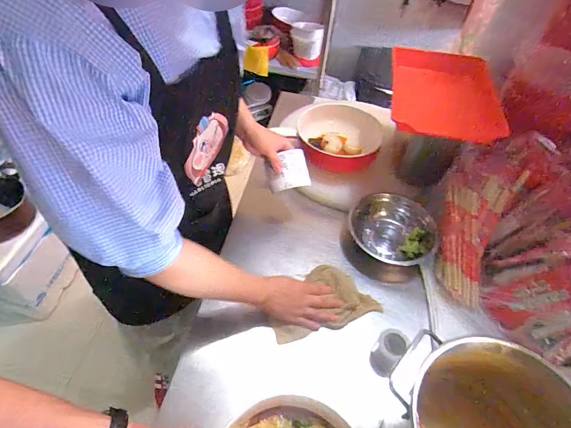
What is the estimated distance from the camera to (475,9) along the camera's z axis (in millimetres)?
1698

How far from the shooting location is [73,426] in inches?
14.53

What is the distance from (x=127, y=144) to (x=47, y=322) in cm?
141.0

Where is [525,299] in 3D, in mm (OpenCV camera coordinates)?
(404, 144, 593)

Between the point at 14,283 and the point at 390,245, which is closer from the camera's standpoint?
the point at 390,245

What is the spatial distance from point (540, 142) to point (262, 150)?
533 mm

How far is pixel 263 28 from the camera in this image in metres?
1.885

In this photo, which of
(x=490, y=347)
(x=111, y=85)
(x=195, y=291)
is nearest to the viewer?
(x=111, y=85)

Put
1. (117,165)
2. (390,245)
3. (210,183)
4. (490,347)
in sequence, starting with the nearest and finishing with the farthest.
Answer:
1. (117,165)
2. (490,347)
3. (210,183)
4. (390,245)

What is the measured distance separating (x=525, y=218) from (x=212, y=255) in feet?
1.893

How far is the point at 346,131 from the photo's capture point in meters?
0.973

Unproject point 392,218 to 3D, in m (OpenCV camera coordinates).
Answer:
(0.240, 0.011, 0.794)

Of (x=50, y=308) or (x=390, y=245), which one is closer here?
(x=390, y=245)

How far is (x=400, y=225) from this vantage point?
781 millimetres

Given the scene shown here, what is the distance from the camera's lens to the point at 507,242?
2.188 feet

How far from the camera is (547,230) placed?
2.067 feet

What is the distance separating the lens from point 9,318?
4.523 feet

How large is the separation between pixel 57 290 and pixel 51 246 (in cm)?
18.5

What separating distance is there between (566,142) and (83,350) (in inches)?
67.93

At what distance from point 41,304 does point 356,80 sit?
1.793 metres

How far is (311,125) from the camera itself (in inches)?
39.04

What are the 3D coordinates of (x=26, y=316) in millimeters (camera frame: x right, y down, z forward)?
(-1025, 406, 1394)
